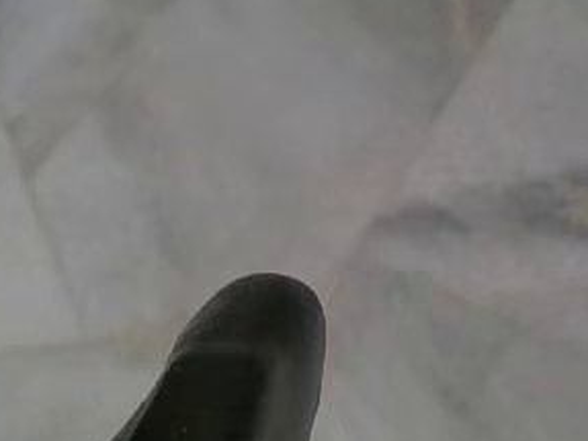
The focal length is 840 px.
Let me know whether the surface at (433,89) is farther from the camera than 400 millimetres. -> yes
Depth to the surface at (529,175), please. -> approx. 78.1 centimetres
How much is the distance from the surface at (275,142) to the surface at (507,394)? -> approx. 34.3 centimetres
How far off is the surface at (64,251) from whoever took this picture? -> approx. 85.4 centimetres
